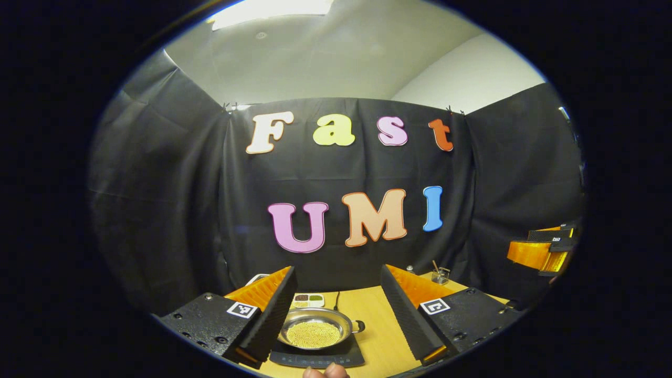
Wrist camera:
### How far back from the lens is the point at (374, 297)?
676 millimeters

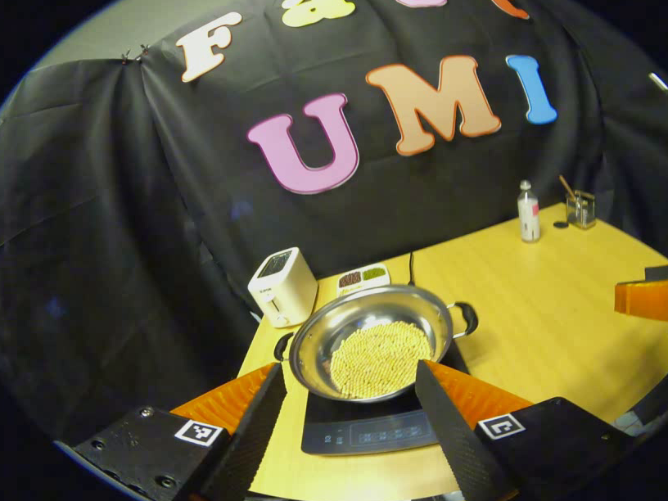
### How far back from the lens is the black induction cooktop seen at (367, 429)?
284 millimeters

